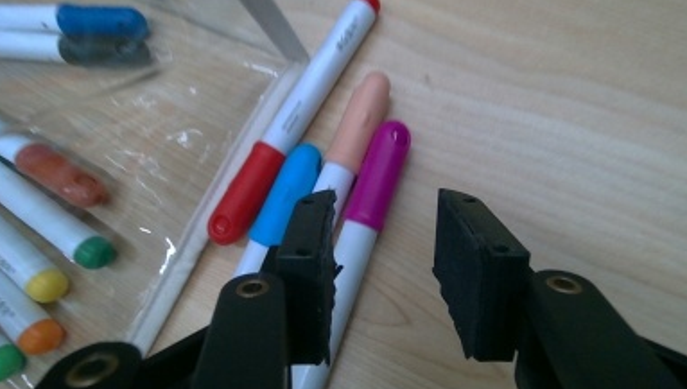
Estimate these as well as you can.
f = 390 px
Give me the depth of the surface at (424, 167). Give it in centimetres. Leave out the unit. 17.2
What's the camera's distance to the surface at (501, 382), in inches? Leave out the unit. 5.8
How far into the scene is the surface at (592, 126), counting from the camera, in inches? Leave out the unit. 6.4
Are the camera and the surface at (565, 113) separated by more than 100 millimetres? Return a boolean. True
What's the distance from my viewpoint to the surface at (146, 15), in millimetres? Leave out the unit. 221
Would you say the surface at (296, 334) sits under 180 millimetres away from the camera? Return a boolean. True
